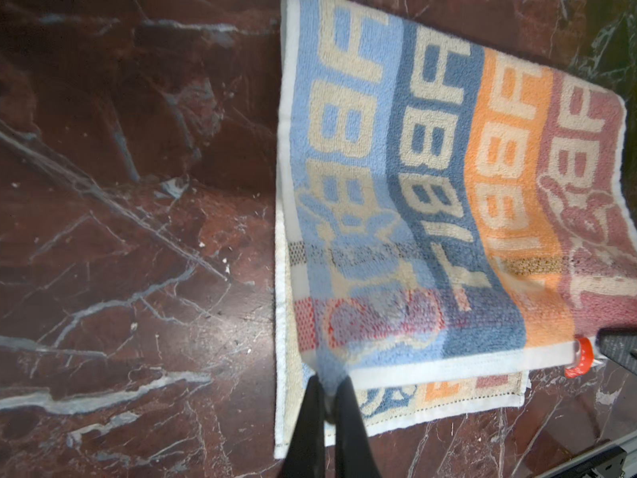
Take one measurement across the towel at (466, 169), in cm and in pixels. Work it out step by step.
Physical size ≈ 18.7 cm
Edge pixels: (452, 36), (490, 374)
Size in pixels = √((490 - 452)² + (374 - 36)²) = 340 px
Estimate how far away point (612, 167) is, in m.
0.226
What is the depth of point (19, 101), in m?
0.120
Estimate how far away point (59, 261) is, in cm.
13.7
